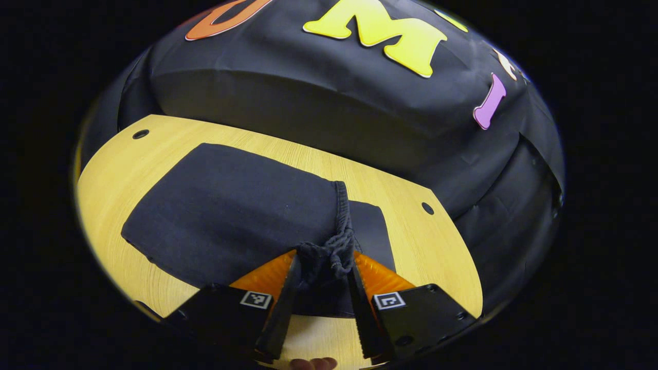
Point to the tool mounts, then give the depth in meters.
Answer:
[255,299], 0.062 meters

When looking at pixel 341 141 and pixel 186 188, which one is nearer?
pixel 186 188

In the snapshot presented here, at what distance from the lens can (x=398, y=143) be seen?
442mm

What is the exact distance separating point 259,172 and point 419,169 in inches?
19.93

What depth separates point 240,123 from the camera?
36.5 cm

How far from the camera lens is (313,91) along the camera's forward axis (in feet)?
1.033

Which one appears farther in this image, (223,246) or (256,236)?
(256,236)

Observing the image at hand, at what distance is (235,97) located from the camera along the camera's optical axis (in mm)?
302

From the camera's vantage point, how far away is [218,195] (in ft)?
0.572

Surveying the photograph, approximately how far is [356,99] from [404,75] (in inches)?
5.99

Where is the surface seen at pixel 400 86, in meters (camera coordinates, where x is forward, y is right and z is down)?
(0.303, 0.180, -0.292)

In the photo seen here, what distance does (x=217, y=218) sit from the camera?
15.3cm

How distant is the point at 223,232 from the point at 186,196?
0.080 meters

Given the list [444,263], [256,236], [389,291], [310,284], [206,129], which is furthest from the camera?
[206,129]

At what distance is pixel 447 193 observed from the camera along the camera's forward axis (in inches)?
21.01

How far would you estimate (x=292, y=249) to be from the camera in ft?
0.518

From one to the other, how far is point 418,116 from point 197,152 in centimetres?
52.5

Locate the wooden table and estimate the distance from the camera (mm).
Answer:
(426,246), 295 mm

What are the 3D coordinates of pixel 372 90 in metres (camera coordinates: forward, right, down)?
(0.317, 0.107, -0.270)
